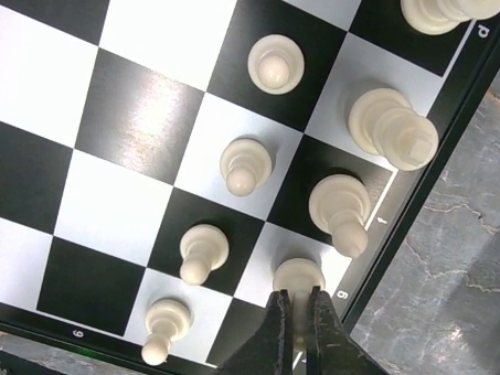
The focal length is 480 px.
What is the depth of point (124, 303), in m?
0.169
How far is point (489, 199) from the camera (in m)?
0.178
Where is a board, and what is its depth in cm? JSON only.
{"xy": [48, 99], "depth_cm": 13.9}
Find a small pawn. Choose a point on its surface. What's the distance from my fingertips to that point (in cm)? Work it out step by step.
Where the fingertips would meet: at (302, 303), depth ≈ 14.9 cm
Small pawn: at (204, 243), depth ≈ 15.4 cm
Ahead = object depth − fingertip depth = 15.4 − 14.9 = 0.5 cm
Right of the fingertips ≈ -3.1 cm
Down from the fingertips ≈ -1.9 cm
Distance = √(ahead² + right² + down²) = √(0.5² + (-3.1)² + (-1.9)²) = 3.7 cm
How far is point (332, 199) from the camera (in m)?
0.145
